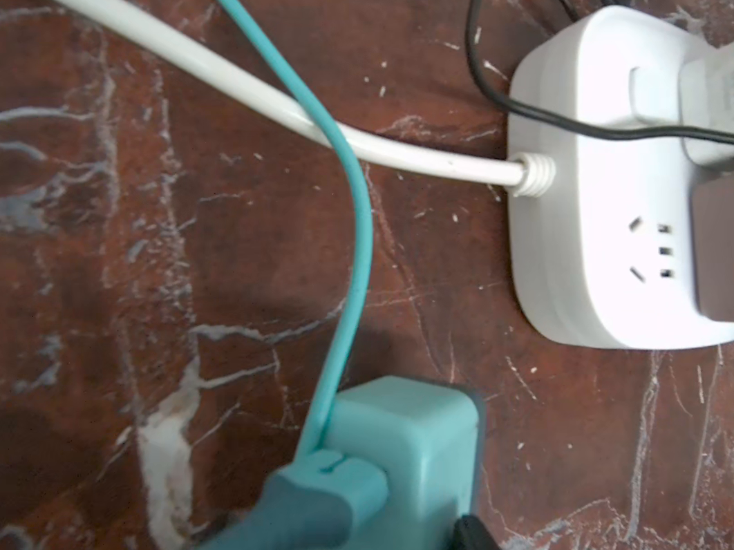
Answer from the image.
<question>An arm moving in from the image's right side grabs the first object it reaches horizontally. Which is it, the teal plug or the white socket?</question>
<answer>the white socket</answer>
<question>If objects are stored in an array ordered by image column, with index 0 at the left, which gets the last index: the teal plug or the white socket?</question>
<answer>the white socket</answer>
